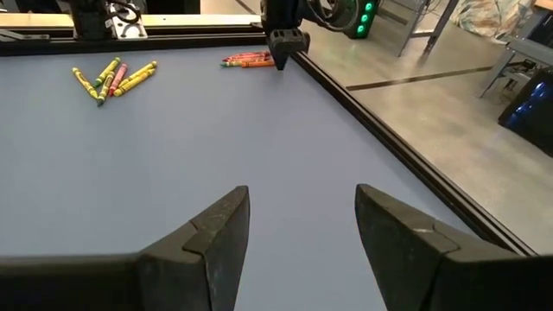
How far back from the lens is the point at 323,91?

0.52 m

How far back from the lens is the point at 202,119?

0.41 m

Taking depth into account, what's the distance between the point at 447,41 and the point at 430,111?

2.15 m

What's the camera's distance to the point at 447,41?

3.79 m

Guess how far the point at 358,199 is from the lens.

0.10 m

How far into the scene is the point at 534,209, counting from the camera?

1.64 m

